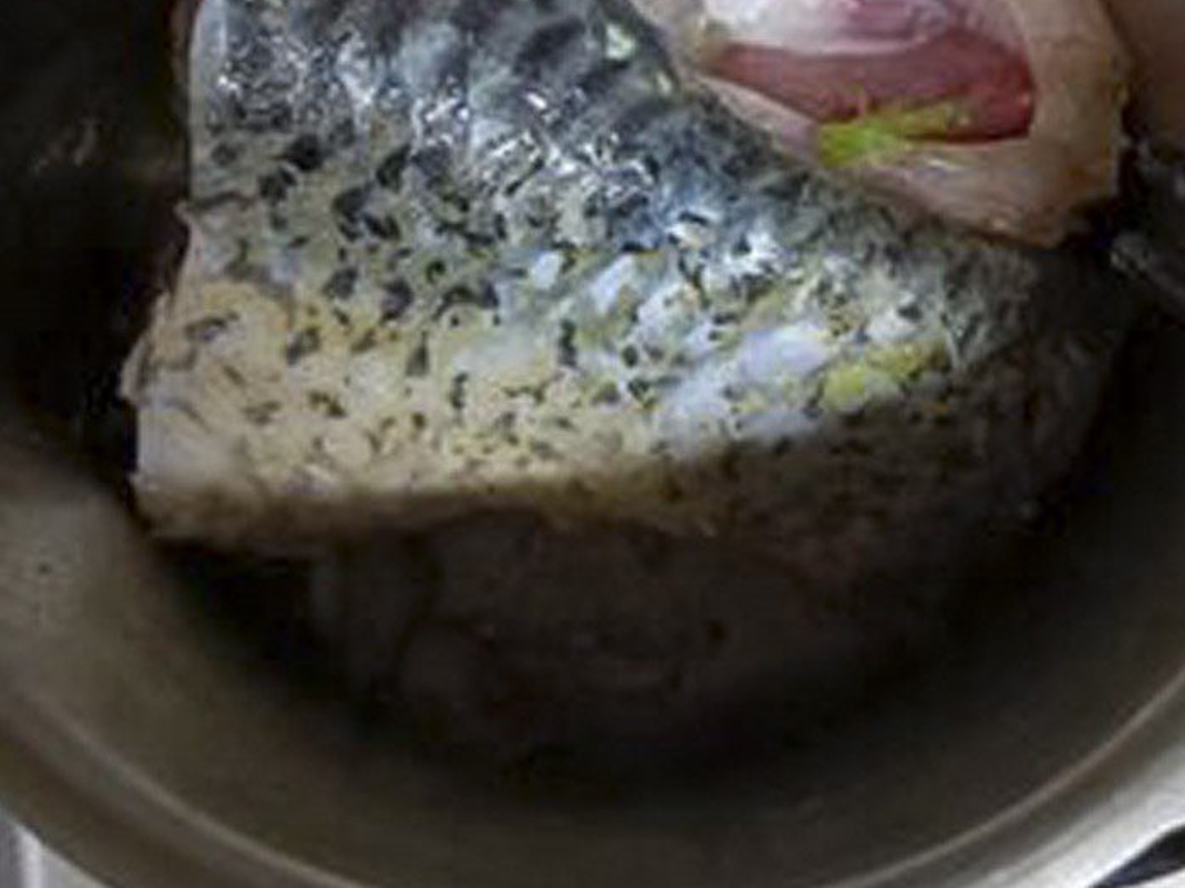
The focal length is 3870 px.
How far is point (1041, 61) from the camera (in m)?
0.556
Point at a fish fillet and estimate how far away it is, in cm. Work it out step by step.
Position in the image: (545, 257)
Endpoints: (185, 94), (1034, 467)
Span in the image = √((1034 - 185)² + (467 - 94)²) = 927 px
Actual span ≈ 12.0 cm
Depth = focal length × actual span / span in the image = 3870 × 12.0 / 927 = 50.1 cm
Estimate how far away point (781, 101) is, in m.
0.547
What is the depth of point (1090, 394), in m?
0.537
